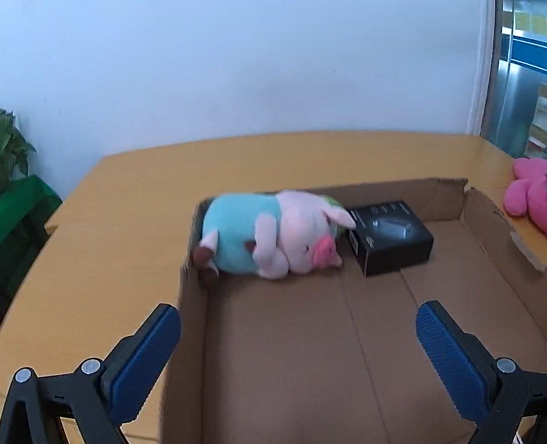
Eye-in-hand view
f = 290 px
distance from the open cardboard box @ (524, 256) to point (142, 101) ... 955 millimetres
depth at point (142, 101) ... 738 millimetres
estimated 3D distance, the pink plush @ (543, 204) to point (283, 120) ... 725 millimetres
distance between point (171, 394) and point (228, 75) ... 775 millimetres
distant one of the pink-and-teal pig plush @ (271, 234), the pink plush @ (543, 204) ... the pink plush
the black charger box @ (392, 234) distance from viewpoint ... 348 millimetres
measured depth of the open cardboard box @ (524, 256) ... 262 millimetres
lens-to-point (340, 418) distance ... 211 millimetres
